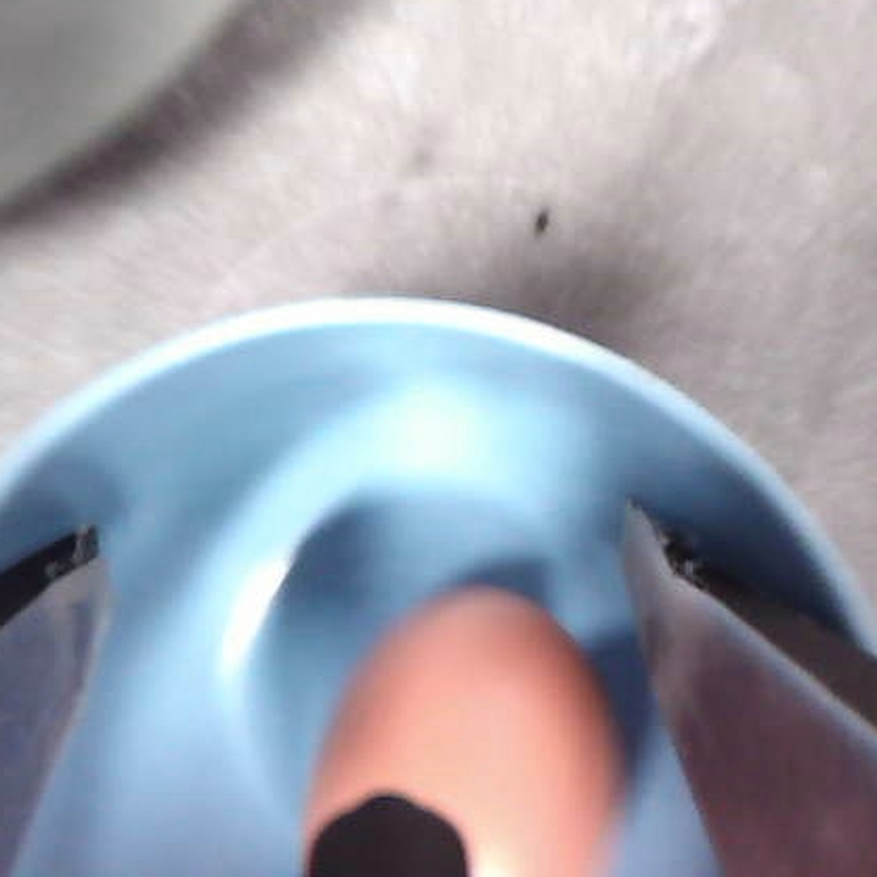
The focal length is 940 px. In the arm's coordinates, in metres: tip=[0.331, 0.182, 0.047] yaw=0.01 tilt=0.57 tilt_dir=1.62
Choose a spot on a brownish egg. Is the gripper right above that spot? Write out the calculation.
Brownish egg: at (475, 733)
Where the gripper would land: (374, 554)
Gap right in the image ≈ 0.014 m
Gap up in the image ≈ -0.021 m
Image right, in the arm's axes = (cos(yaw), sin(yaw)) = (cos(0.01), sin(0.01)) = (1.000, 0.010)
Image up, in the arm's axes = (-sin(yaw), cos(yaw)) = (-0.010, 1.000)
Move = gap right × image right + gap up × image up = 0.014 × (1.000, 0.010) + (-0.021) × (-0.010, 1.000) = (0.014, -0.021) m
Goal = tip + move = (0.331, 0.182) + (0.014, -0.021) = (0.345, 0.161) m
Distance to move = √(0.014² + (-0.021)²) = 0.025 m
Lined up (within 0.02 m)? 0.025 ≥ 0.02, so no
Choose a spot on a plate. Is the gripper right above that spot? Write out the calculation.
Plate: at (168, 500)
Where the gripper would land: (374, 554)
Gap right in the image ≈ -0.030 m
Gap up in the image ≈ 0.007 m
Image right, in the arm's axes = (cos(yaw), sin(yaw)) = (cos(0.01), sin(0.01)) = (1.000, 0.010)
Image up, in the arm's axes = (-sin(yaw), cos(yaw)) = (-0.010, 1.000)
Move = gap right × image right + gap up × image up = -0.030 × (1.000, 0.010) + 0.007 × (-0.010, 1.000) = (-0.030, 0.007) m
Goal = tip + move = (0.331, 0.182) + (-0.030, 0.007) = (0.301, 0.189) m
Distance to move = √((-0.030)² + 0.007²) = 0.031 m
Lined up (within 0.02 m)? 0.031 ≥ 0.02, so no
